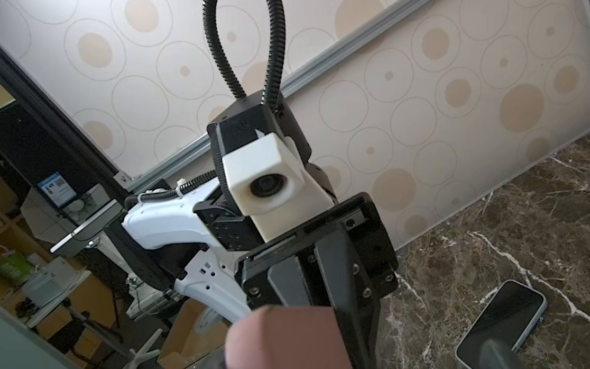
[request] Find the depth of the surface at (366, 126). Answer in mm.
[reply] About 752 millimetres.
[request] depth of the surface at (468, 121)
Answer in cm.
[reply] About 73.0 centimetres.
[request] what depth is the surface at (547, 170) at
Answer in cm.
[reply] About 66.0 centimetres.
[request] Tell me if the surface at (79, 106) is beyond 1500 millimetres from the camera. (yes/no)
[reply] No.
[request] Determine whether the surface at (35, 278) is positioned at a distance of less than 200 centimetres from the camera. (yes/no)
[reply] No.
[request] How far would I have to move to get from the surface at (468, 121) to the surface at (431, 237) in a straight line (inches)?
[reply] About 10.1 inches.
